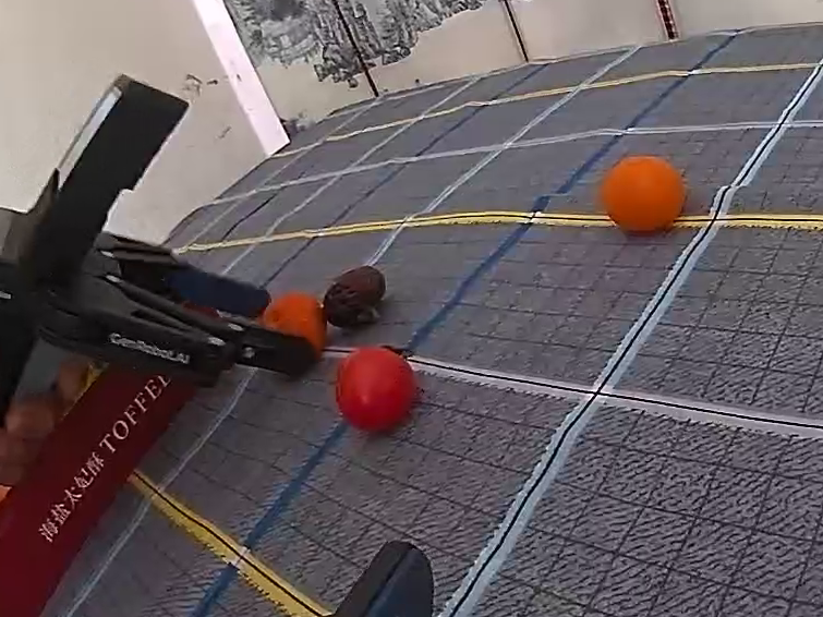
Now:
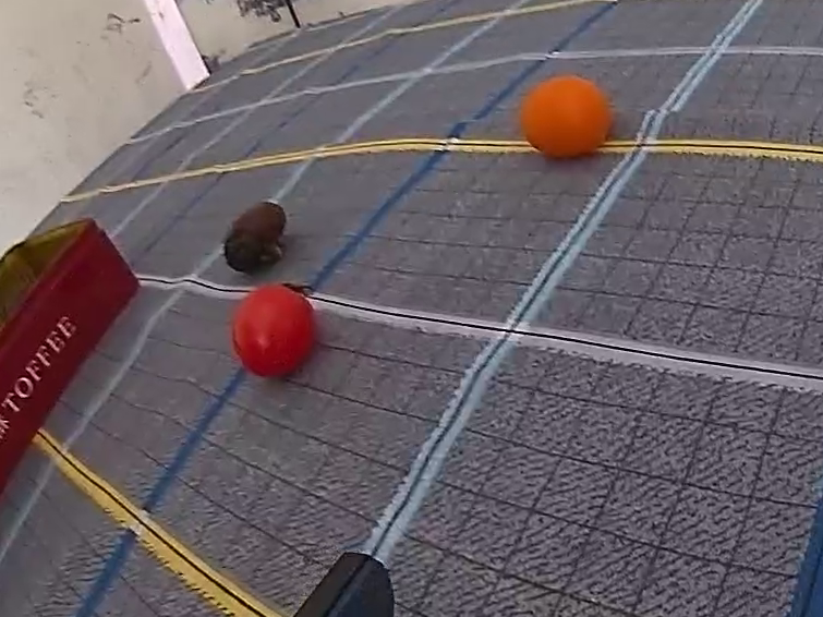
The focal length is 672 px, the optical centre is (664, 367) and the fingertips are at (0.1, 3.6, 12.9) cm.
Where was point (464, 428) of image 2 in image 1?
[555, 481]
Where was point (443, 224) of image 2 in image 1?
[530, 293]
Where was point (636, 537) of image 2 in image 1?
[709, 577]
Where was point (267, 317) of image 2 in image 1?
[369, 376]
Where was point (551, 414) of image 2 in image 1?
[634, 469]
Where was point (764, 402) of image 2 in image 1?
out of view
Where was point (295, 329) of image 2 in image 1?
[396, 388]
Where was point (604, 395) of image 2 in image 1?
[683, 451]
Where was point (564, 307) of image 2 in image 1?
[645, 372]
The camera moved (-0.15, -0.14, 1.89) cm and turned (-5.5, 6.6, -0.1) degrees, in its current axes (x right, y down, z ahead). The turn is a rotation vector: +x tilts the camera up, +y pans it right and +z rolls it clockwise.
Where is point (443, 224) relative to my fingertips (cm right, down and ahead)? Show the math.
Same point in image 1: (530, 293)
Lens distortion: small
With the camera's turn undone = (530, 293) rotated by (5.5, -6.6, 0.1) degrees = (445, 223)
Parallax in x = 445 - 443 = 2 px, too small to triangulate
Estimated depth ≈ 25.0 cm
Right of the camera ≈ -8.7 cm
Down from the camera ≈ -5.6 cm
From the fingertips = (right, down, depth) - fingertips = (-8.7, -5.6, 25.0) - (0.1, 3.6, 12.9) = (-8.8, -9.2, 12.1) cm
Would the fingertips close on that exact spot? no
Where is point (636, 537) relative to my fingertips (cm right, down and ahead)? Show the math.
Same point in image 1: (709, 577)
Lens distortion: too large to triangulate
Estimated depth ≈ 14.4 cm
Right of the camera = (x - centre x) × depth / focal length = (636 - 664) × 14.4 / 672 = -0.6 cm
Down from the camera = (y - centre y) × depth / focal length = (537 - 367) × 14.4 / 672 = 3.6 cm
From the fingertips = (right, down, depth) - fingertips = (-0.6, 3.6, 14.4) - (0.1, 3.6, 12.9) = (-0.7, 0.0, 1.5) cm
Would the fingertips close on that exact spot? maybe
